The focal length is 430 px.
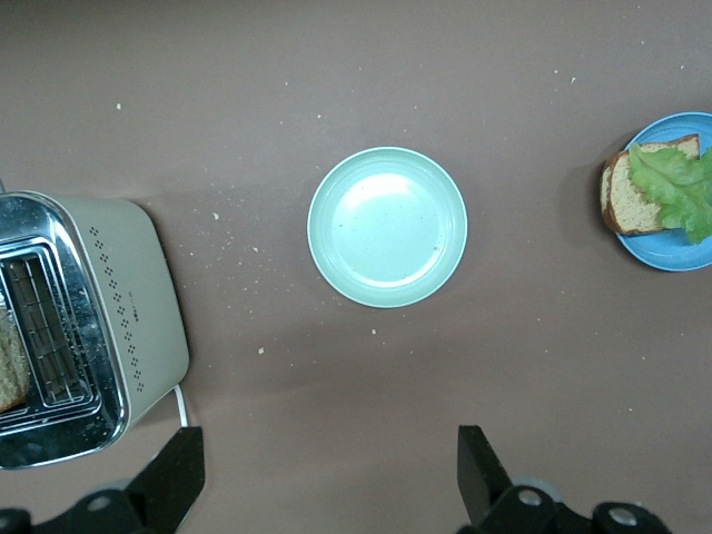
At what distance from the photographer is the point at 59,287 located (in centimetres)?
37.6

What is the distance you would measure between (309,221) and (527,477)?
1.548 feet

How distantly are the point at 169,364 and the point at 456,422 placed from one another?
0.382 meters

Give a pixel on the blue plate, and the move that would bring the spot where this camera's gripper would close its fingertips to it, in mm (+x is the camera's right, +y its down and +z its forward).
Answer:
[668,254], offset (418, -85, 400)

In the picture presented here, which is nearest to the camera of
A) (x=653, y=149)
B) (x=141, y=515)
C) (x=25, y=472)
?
(x=141, y=515)

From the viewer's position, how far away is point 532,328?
0.583 meters

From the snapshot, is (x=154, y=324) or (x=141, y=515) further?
(x=154, y=324)

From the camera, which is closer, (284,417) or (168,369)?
(168,369)

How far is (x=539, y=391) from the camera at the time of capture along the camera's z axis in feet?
1.949

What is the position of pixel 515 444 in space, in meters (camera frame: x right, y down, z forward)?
(0.219, 0.243, 0.603)

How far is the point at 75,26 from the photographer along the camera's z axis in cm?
52.2

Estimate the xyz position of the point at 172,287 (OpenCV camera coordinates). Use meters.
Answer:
(-0.239, 0.020, 0.550)

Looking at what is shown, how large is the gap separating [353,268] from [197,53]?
1.081ft

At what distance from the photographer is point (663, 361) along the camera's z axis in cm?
59.4

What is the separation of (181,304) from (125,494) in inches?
19.31

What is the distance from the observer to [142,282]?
0.472 meters

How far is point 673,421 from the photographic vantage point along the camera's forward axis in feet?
1.984

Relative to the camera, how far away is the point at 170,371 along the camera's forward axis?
506mm
